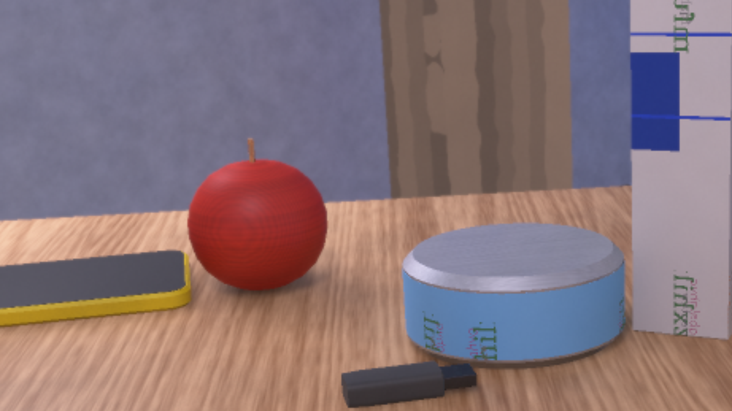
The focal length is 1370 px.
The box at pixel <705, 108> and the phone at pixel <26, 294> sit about 12 inches from each other.
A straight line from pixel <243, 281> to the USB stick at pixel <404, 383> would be 6 inches long.
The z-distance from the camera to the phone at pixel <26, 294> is 24 inches.
